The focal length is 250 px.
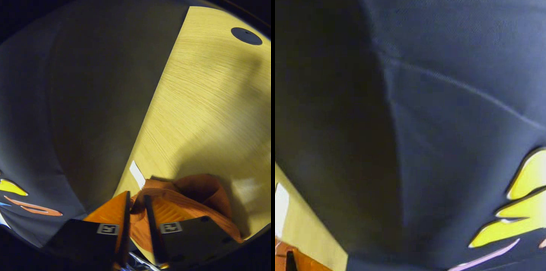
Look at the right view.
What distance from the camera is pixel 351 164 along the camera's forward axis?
10.08 inches

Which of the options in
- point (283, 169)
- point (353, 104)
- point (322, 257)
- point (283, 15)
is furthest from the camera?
point (322, 257)

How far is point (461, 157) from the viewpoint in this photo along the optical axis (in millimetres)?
232

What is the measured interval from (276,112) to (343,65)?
0.10 m

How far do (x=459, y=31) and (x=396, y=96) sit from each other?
7.3 cm

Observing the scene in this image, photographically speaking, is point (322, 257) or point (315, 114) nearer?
point (315, 114)

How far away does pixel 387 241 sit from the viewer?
0.47 m

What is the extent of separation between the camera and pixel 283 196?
303 millimetres

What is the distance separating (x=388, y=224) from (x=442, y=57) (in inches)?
12.90

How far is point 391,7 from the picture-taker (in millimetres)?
126

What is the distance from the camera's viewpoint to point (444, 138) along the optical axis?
21.2 cm

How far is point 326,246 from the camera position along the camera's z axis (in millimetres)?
483

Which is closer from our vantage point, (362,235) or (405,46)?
(405,46)

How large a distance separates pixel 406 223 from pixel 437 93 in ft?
0.90

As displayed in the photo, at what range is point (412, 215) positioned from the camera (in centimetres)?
34.7

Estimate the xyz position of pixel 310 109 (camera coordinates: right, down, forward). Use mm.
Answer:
(-84, -26, 195)

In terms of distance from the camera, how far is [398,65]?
0.517ft

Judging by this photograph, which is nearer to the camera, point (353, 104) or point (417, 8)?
point (417, 8)

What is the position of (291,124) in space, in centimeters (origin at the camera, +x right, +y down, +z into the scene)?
(-11.3, -1.3, 21.2)

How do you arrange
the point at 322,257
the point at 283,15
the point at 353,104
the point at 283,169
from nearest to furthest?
the point at 283,15 < the point at 353,104 < the point at 283,169 < the point at 322,257

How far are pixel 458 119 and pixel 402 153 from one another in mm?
69

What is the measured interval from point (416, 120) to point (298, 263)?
14.3 centimetres

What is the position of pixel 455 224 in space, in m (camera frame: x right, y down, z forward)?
(0.088, 0.152, 0.373)
